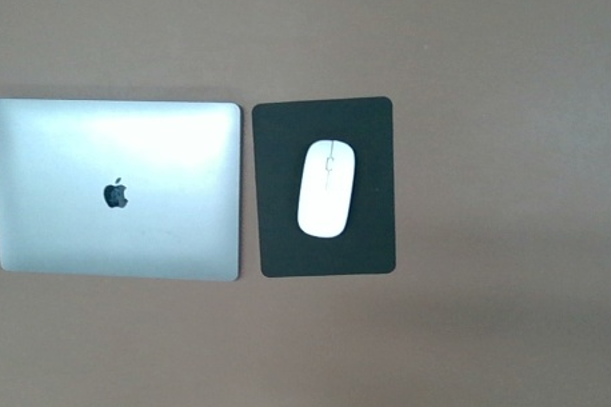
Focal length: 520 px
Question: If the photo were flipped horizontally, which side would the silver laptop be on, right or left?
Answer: right

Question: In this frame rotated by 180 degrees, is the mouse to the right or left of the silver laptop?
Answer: left

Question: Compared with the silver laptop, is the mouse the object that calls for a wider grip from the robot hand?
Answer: no

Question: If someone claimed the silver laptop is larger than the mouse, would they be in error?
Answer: no

